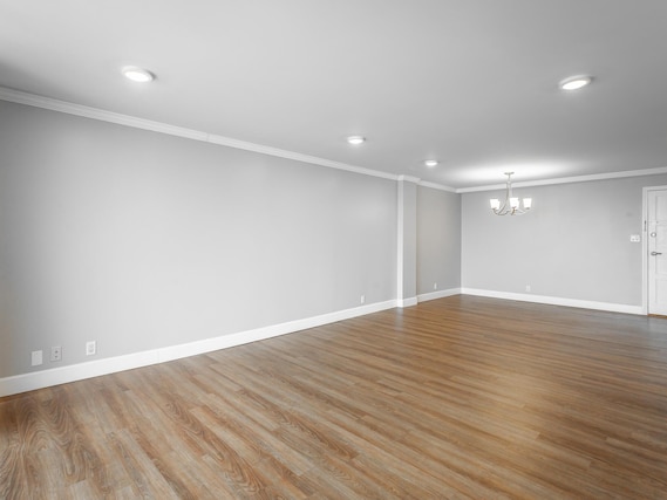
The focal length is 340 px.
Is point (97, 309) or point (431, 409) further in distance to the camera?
point (97, 309)

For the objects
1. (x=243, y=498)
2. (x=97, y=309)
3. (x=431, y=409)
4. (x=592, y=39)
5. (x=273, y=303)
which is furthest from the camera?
(x=273, y=303)

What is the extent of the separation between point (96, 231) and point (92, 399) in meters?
1.51

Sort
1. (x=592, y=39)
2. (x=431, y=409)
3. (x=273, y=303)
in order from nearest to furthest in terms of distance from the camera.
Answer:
(x=592, y=39) → (x=431, y=409) → (x=273, y=303)

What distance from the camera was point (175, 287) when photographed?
12.3ft

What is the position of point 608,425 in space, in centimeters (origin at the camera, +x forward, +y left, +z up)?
(248, -196, -125)

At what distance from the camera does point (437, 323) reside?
543 centimetres

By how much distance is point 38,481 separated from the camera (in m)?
1.85

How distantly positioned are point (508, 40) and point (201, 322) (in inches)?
150

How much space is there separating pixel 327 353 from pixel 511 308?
438 cm

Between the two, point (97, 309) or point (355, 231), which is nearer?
point (97, 309)

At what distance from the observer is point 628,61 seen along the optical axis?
7.65ft

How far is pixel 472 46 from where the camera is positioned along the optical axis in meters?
2.17

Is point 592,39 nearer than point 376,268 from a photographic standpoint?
Yes

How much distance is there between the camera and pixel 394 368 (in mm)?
3555

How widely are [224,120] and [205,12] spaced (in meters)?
1.70

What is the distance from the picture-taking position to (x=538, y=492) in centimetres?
182

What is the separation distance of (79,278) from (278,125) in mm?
2430

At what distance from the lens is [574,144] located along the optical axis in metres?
4.38

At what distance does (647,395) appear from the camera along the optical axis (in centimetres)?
298

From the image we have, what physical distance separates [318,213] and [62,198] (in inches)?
121

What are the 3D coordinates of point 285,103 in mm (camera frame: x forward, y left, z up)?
(3095, 435, 1317)

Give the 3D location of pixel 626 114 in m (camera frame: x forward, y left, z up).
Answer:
(3.31, -2.77, 1.28)
